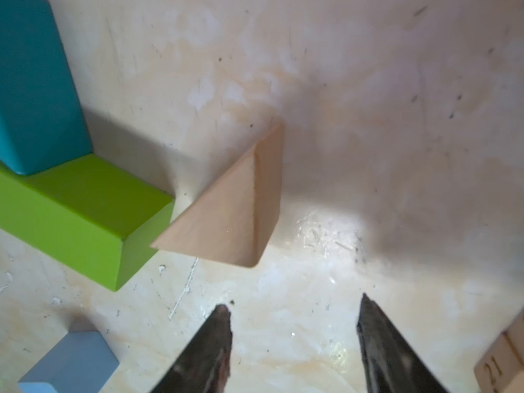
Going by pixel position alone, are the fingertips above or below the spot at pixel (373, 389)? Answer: The fingertips appear above the spot at pixel (373, 389) in the image.
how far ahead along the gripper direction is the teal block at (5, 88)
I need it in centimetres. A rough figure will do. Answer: I'd say 3cm.
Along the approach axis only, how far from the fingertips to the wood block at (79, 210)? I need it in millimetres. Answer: It's 18mm.
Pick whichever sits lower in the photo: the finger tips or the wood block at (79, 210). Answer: In the photo, the finger tips appear lower than the wood block at (79, 210).
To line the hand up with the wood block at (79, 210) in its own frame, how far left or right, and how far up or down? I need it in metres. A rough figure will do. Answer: To center the wood block at (79, 210) on the tool axis, the gripper moves 0.08m to the left and 0.03m up.
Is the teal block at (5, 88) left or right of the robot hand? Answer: Left, that's it.
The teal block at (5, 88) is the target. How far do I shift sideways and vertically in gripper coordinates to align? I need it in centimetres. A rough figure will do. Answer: The sideways and vertical offset from the gripper's axis to the teal block at (5, 88) is 10cm to the left and 7cm up.
